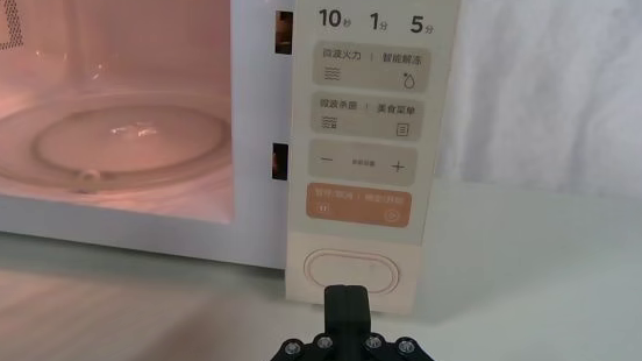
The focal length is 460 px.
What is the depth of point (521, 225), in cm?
41.9
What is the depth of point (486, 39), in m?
0.503
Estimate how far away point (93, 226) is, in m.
0.291
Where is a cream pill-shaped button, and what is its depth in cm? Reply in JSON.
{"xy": [329, 267], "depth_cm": 27.7}
